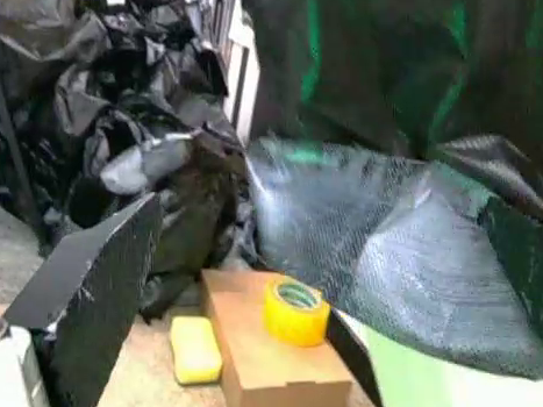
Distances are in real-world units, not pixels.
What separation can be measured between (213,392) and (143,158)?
0.299 metres

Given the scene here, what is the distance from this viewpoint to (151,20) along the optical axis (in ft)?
3.137

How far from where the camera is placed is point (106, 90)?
879 mm

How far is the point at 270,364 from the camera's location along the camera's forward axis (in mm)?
579

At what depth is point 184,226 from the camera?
26.56 inches

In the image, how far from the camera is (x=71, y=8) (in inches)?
32.85

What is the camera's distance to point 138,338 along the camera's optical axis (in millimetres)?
639

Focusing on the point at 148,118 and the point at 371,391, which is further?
the point at 148,118

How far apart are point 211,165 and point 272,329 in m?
0.239

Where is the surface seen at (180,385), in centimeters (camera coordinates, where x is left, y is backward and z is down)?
(13.8, -58.0, 20.8)

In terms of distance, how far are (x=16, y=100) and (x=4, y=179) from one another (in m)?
0.177

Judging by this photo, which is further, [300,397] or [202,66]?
[202,66]

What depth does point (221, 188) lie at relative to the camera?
697 mm

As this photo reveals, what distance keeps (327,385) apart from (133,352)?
1.016 ft

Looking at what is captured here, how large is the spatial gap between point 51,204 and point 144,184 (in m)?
0.325

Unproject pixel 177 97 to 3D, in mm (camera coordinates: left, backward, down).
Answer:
(241, -973, -204)

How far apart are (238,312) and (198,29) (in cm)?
62.5

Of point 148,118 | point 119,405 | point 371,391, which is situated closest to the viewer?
point 119,405

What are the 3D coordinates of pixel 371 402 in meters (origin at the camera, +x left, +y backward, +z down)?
(-0.174, -0.653, 0.260)

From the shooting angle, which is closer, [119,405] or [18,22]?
[119,405]

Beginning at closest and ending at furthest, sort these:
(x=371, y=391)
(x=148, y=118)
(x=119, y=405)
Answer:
(x=119, y=405) < (x=371, y=391) < (x=148, y=118)

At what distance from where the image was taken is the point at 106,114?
31.55 inches

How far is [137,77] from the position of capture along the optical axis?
3.029ft
